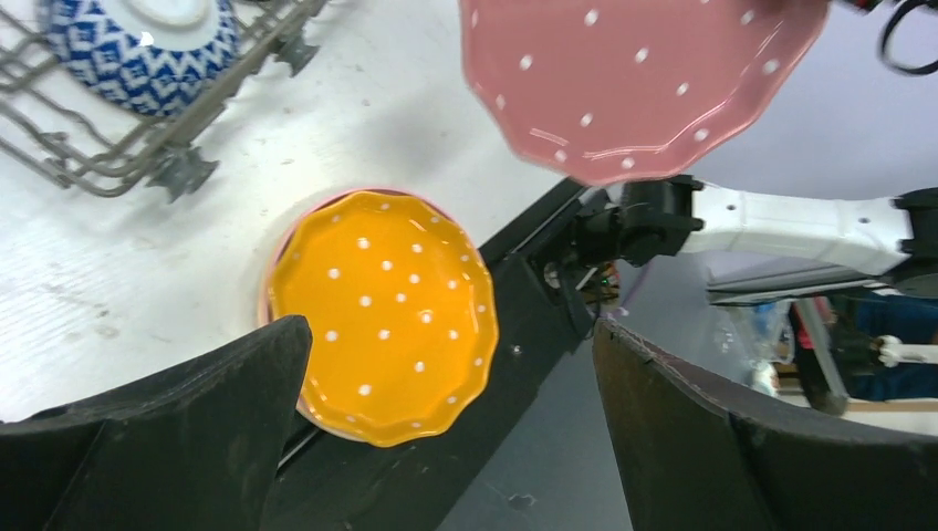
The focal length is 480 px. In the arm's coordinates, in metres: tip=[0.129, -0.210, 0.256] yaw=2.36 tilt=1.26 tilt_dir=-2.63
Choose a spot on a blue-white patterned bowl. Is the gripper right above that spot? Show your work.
Blue-white patterned bowl: at (145, 49)
Where the gripper would land: (231, 365)
Gap right in the image ~ -0.088 m
Gap up in the image ~ 0.181 m
Image right, in the arm's axes = (cos(yaw), sin(yaw)) = (cos(2.36), sin(2.36)) = (-0.710, 0.704)
Image up, in the arm's axes = (-sin(yaw), cos(yaw)) = (-0.704, -0.710)
Move = gap right * image right + gap up * image up = -0.088 * (-0.710, 0.704) + 0.181 * (-0.704, -0.710) = (-0.065, -0.190) m
New position = tip + move = (0.129, -0.210) + (-0.065, -0.190) = (0.064, -0.400) m
Length of the move = sqrt((-0.065)**2 + (-0.190)**2) = 0.201 m
Lined up (within 0.02 m)? 0.201 >= 0.02, so no
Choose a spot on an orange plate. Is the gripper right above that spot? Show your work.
Orange plate: at (379, 271)
Where the gripper would land: (231, 365)
Gap right in the image ~ 0.094 m
Gap up in the image ~ 0.079 m
Image right, in the arm's axes = (cos(yaw), sin(yaw)) = (cos(2.36), sin(2.36)) = (-0.710, 0.704)
Image up, in the arm's axes = (-sin(yaw), cos(yaw)) = (-0.704, -0.710)
Move = gap right * image right + gap up * image up = 0.094 * (-0.710, 0.704) + 0.079 * (-0.704, -0.710) = (-0.122, 0.010) m
New position = tip + move = (0.129, -0.210) + (-0.122, 0.010) = (0.007, -0.200) m
Length of the move = sqrt((-0.122)**2 + 0.010**2) = 0.122 m
Lined up (within 0.02 m)? 0.122 >= 0.02, so no
